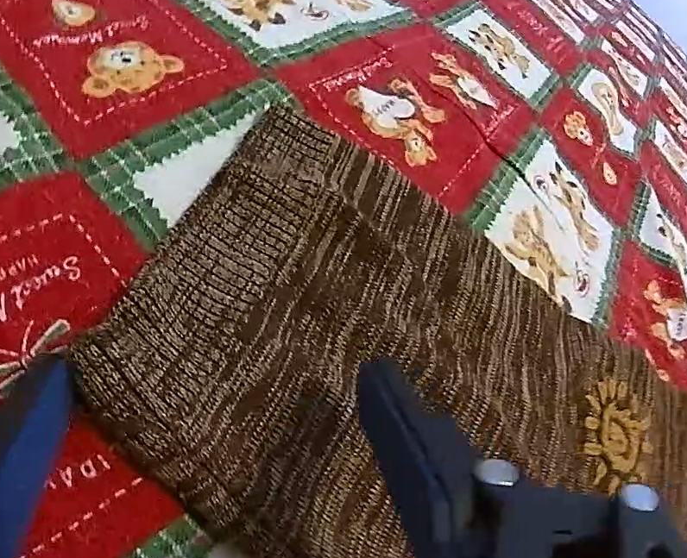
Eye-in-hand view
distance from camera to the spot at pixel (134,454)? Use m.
Depth: 0.110 m.
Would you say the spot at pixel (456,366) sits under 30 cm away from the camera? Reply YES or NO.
YES
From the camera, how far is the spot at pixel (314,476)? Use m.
0.129 m, roughly.
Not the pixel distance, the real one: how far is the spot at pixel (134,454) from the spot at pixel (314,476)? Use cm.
I get 4.5 cm.
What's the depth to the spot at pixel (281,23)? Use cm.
Roughly 23.4 cm from the viewpoint.
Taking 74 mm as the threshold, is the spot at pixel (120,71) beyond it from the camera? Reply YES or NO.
YES
